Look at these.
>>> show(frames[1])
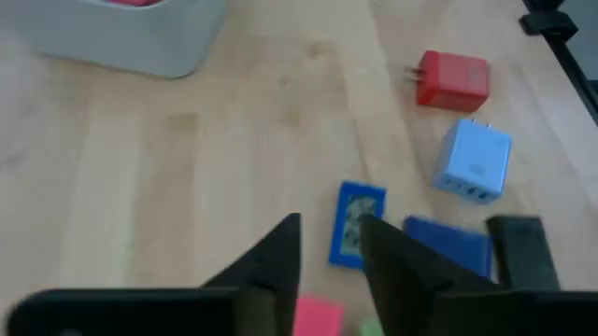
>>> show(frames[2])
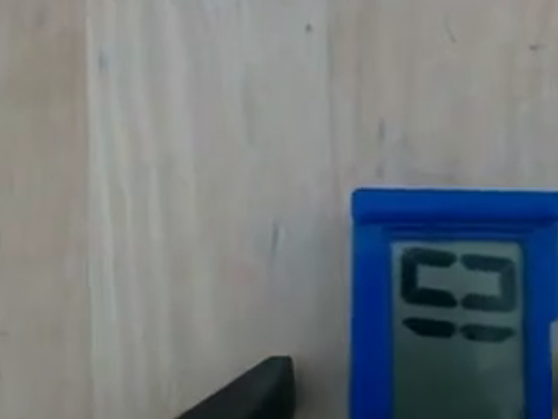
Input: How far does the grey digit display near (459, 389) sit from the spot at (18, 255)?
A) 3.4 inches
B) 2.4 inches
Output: A) 3.4 inches
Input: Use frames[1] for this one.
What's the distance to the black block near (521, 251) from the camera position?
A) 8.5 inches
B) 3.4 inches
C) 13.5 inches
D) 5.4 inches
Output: A) 8.5 inches
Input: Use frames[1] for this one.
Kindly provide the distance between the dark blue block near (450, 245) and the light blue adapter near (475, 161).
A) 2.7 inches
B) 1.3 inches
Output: A) 2.7 inches
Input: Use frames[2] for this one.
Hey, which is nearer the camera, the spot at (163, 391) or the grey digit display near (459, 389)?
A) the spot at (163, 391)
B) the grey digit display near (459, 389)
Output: B) the grey digit display near (459, 389)
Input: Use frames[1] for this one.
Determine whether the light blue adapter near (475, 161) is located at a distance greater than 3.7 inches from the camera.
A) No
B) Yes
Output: B) Yes
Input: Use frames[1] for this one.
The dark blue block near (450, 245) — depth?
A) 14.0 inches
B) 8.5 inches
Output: B) 8.5 inches
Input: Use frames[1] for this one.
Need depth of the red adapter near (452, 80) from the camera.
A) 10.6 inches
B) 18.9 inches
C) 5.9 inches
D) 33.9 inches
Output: A) 10.6 inches
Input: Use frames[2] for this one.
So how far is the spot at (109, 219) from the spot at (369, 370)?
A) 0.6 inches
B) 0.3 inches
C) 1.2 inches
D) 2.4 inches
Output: D) 2.4 inches
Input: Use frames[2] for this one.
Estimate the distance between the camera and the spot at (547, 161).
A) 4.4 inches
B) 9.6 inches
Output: A) 4.4 inches
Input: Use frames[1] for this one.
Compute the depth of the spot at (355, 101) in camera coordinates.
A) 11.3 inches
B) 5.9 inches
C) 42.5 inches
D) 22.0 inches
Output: A) 11.3 inches
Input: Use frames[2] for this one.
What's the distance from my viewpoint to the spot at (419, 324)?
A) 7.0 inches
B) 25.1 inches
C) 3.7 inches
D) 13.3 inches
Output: C) 3.7 inches
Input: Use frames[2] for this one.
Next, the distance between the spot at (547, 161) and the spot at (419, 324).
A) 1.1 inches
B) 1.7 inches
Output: B) 1.7 inches
